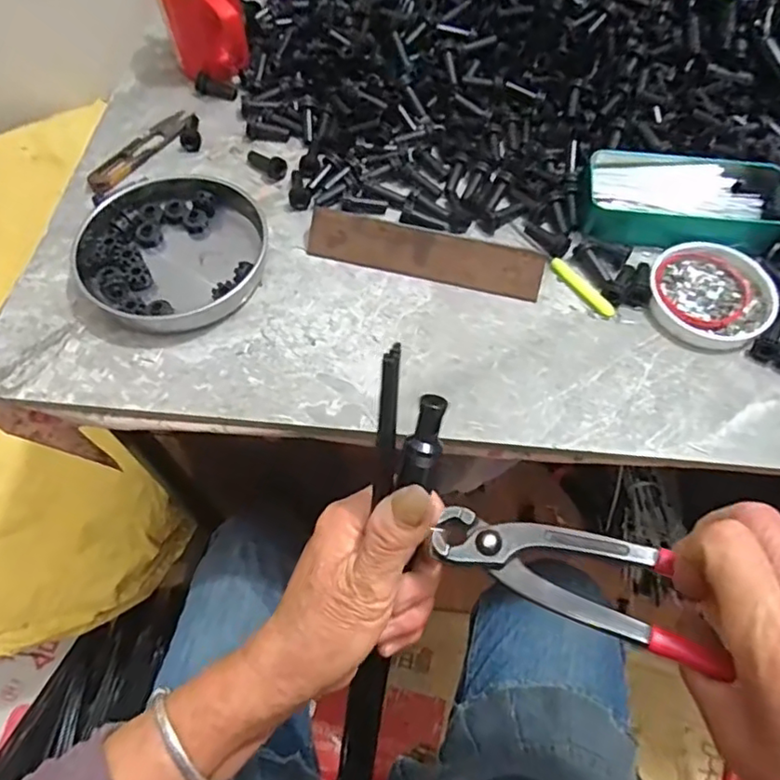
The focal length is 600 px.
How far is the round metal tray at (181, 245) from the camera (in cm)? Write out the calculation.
Edges: (71, 254), (266, 254)
Actual span ≈ 15.0 cm
Span in pixels = 266 - 71 = 195 px
Depth = focal length × actual span / span in pixels = 600 × 15.0 / 195 = 46.2 cm
